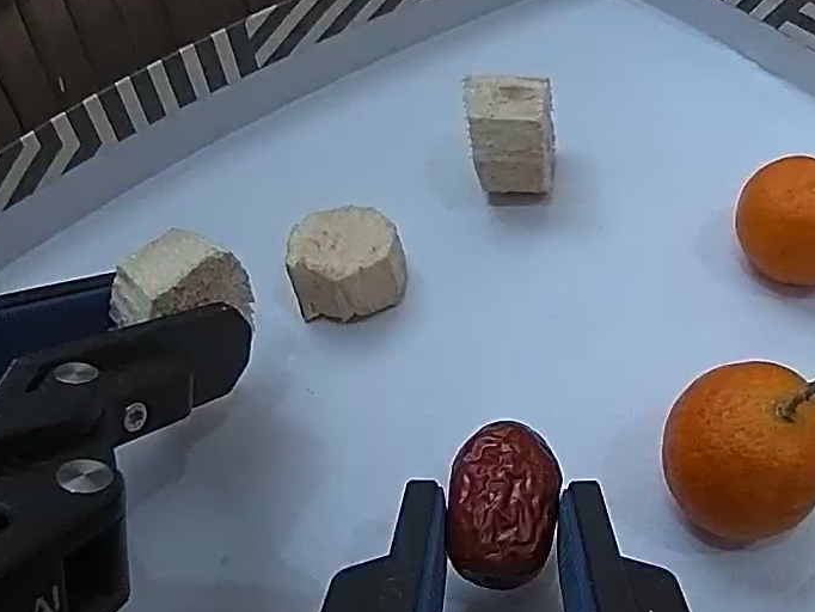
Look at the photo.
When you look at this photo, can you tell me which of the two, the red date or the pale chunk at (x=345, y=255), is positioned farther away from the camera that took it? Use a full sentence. Between the red date and the pale chunk at (x=345, y=255), the one lying at greater depth is the pale chunk.
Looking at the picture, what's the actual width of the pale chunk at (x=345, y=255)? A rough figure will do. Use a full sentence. The estimated width of the pale chunk at (x=345, y=255) is 0.03 m.
